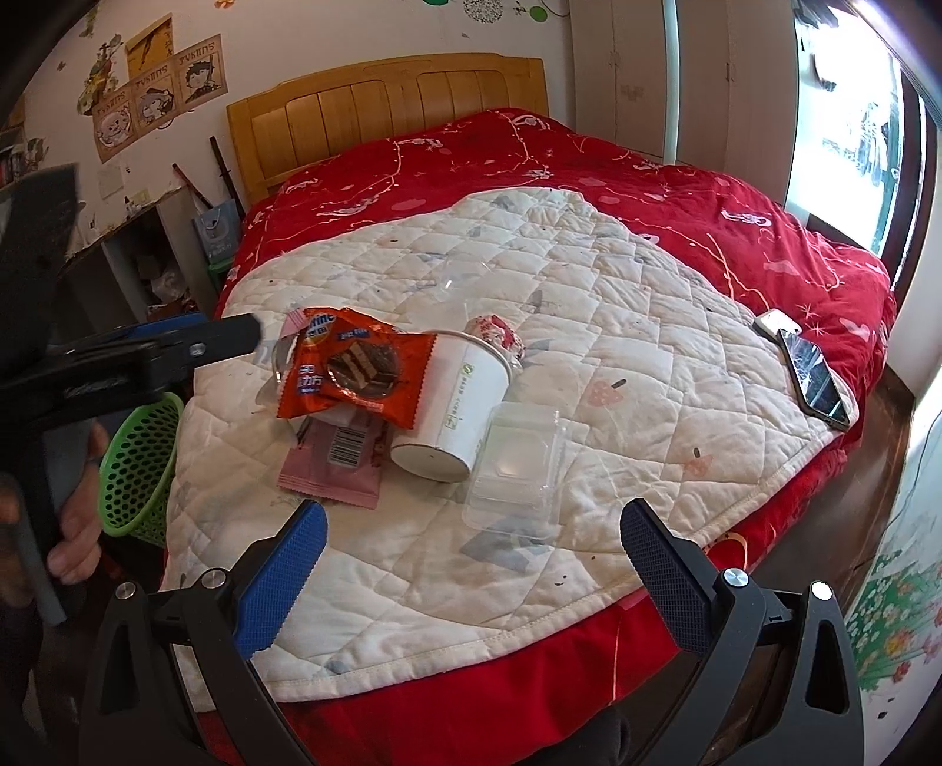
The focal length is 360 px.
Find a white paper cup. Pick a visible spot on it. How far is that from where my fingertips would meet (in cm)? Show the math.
Where the fingertips would meet: at (473, 501), depth ~ 12.9 cm
White paper cup: at (465, 376), depth ~ 22.9 cm
Forward = object depth - fingertip depth = 22.9 - 12.9 = 10.0 cm
Right of the fingertips ~ -0.4 cm
Down from the fingertips ~ -5.2 cm
Straight-line distance = sqrt(forward**2 + right**2 + down**2) = sqrt(10.0**2 + (-0.4)**2 + (-5.2)**2) = 11.3 cm
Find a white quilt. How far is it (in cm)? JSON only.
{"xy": [407, 594], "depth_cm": 18.6}
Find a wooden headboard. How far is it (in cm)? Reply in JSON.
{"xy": [312, 118], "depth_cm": 125.2}
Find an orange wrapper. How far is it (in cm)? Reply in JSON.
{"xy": [354, 357], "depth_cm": 21.9}
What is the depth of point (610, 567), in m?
0.185
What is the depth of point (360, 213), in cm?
79.4
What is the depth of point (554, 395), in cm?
27.4
